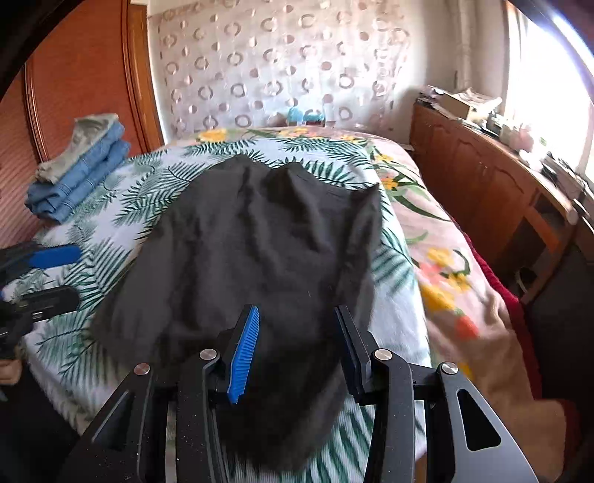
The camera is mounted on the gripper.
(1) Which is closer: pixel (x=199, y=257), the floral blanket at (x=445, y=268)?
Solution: pixel (x=199, y=257)
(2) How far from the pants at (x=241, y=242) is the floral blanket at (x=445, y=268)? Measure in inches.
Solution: 21.3 inches
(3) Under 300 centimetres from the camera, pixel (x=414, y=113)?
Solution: yes
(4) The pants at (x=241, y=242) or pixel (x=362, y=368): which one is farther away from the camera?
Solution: the pants at (x=241, y=242)
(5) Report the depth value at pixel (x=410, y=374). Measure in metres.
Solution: 0.065 metres
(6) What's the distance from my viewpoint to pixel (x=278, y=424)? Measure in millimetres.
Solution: 100 millimetres
